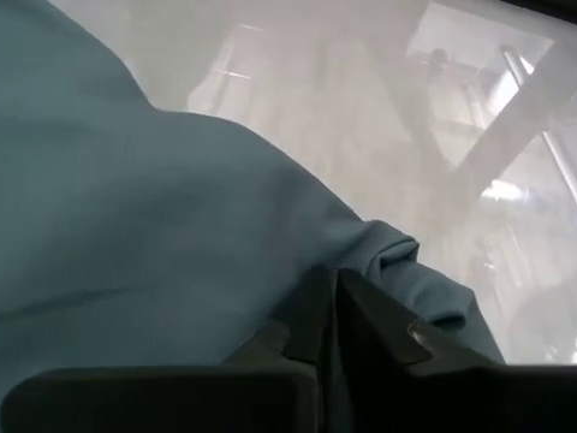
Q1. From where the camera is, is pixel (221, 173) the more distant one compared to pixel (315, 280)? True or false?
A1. true

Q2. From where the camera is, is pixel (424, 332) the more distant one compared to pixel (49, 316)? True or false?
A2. false

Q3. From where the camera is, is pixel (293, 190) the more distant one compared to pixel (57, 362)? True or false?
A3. true

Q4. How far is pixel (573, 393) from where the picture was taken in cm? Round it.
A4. 3 cm

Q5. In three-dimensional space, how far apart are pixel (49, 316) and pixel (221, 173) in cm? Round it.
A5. 7 cm

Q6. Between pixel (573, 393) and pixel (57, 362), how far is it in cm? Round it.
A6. 12 cm

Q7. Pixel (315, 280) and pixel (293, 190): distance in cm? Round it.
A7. 5 cm

